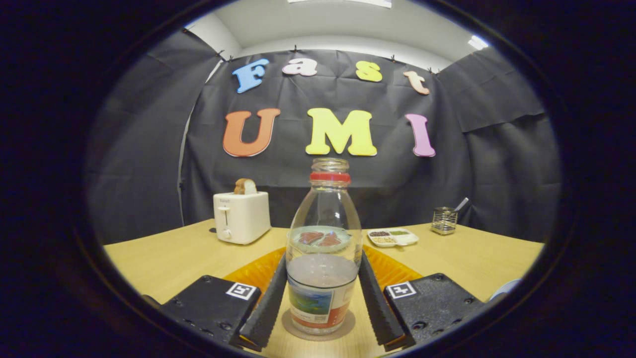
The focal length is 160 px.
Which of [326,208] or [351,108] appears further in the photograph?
[351,108]

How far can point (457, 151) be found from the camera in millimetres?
742

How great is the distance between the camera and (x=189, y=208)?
2.212 ft

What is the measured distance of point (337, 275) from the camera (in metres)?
0.092

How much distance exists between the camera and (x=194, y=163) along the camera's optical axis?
2.229 ft

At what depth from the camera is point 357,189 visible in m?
0.707

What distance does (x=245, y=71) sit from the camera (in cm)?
74.2

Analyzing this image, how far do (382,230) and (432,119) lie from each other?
0.829 metres

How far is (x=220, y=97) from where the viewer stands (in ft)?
2.348

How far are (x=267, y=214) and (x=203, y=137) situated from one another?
2.071 ft

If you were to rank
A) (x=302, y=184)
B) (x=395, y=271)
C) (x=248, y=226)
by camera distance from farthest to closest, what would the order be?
(x=302, y=184)
(x=248, y=226)
(x=395, y=271)

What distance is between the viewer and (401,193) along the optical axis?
72.0 centimetres

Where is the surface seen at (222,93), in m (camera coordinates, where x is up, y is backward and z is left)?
(0.662, -0.718, 0.625)

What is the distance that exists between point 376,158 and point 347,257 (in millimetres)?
702

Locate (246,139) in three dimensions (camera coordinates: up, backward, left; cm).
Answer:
(25.8, -71.5, 37.3)

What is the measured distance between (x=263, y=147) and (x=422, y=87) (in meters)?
1.147

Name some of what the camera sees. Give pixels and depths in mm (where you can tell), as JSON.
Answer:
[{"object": "orange plate", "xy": [256, 271], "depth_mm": 93}, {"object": "clear glass bottle", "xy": [323, 248]}, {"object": "wire holder", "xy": [444, 221]}, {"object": "white divided dish", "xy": [392, 237], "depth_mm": 438}, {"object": "wooden table", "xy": [164, 258]}, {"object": "round grey coaster", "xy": [347, 326]}]

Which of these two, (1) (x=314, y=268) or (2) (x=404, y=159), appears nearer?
(1) (x=314, y=268)
